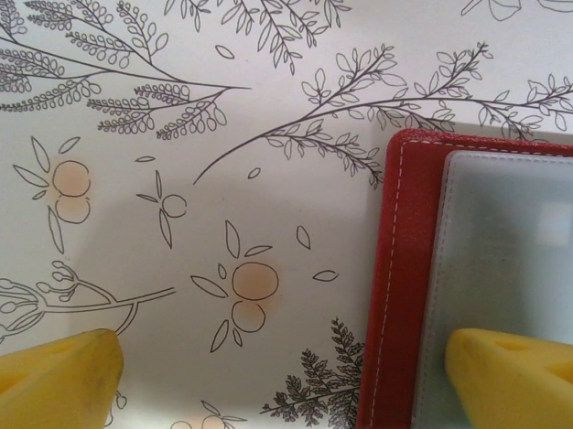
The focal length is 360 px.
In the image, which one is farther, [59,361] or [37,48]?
[37,48]

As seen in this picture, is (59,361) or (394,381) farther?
(394,381)

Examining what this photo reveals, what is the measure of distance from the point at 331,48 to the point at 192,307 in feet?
0.27

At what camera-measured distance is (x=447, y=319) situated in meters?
0.09

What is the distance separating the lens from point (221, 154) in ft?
0.32

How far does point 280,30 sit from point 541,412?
103mm

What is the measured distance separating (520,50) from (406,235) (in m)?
0.06

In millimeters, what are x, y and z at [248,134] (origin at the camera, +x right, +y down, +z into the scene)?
(-10, -22, 98)

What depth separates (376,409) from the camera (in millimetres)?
97

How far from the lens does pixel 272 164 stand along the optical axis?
98 millimetres

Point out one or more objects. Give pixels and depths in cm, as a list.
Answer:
- card holder (397, 269): 9.2 cm

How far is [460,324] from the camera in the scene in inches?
3.63

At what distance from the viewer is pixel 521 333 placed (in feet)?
0.30

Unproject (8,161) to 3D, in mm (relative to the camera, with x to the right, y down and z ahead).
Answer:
(-77, -15, 98)

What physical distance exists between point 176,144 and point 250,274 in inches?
1.62

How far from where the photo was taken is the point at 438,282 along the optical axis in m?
0.09

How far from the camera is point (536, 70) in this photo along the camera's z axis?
0.10 meters
